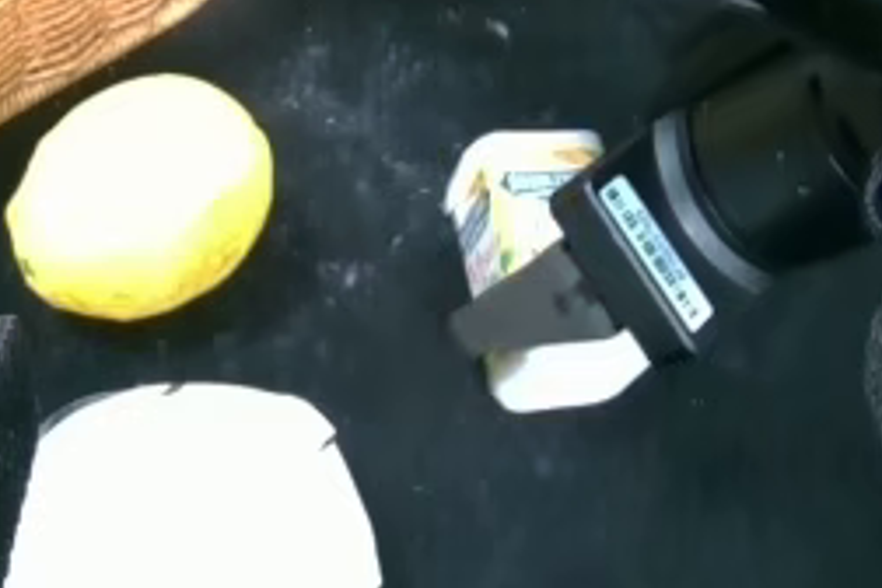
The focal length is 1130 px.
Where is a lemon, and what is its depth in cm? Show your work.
Location: (145, 194)
Opposite edges: (17, 261), (265, 137)
Size in the image = √((265 - 17)² + (261 - 137)²) = 277 px
True size ≈ 7.9 cm
Depth = focal length · true size / size in the image = 1130 · 7.9 / 277 = 32.2 cm
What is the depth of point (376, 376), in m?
0.359
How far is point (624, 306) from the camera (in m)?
0.278
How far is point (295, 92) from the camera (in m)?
0.396
